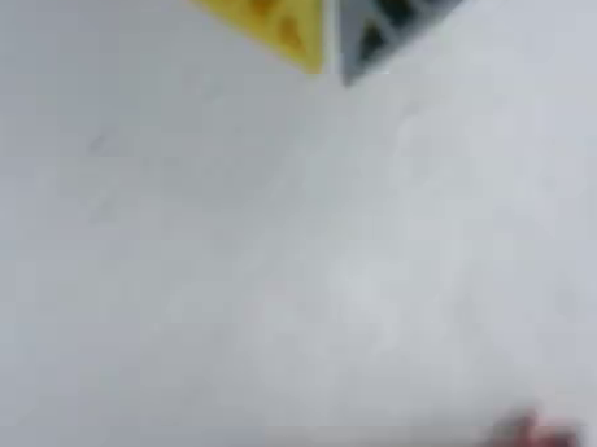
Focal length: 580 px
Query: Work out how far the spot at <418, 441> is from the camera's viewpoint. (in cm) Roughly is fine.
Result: That's 20 cm.
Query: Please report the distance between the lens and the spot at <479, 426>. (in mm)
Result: Somewhere near 195 mm.
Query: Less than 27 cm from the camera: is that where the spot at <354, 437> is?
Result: Yep
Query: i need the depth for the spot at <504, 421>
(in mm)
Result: Maybe 196 mm.
